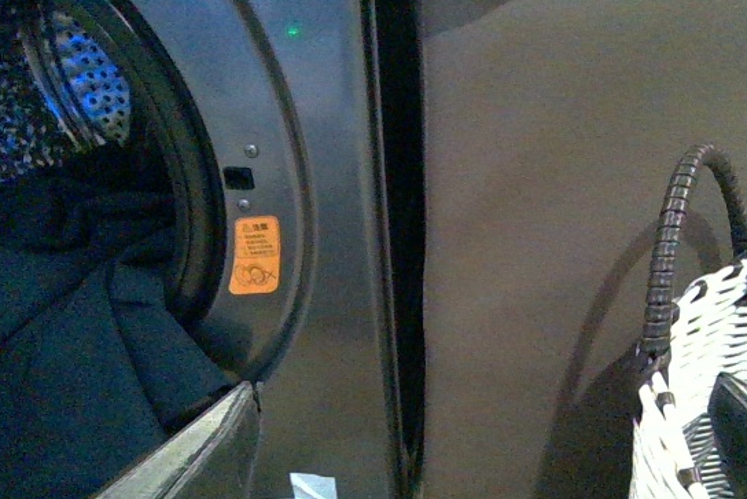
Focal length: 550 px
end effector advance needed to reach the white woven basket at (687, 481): 5 centimetres
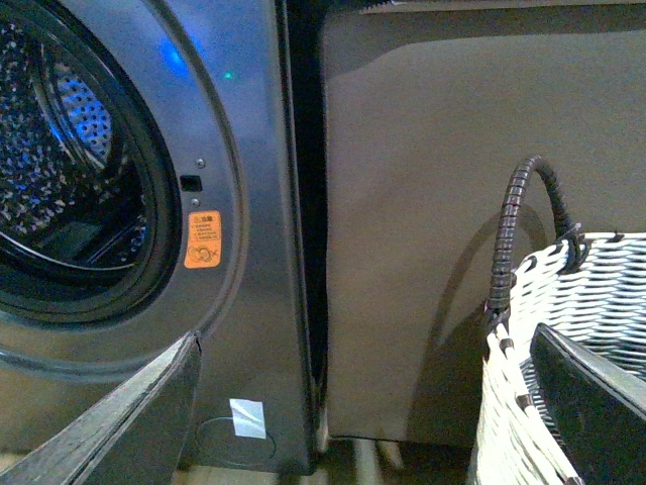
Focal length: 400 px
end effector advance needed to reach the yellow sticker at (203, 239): 26 centimetres
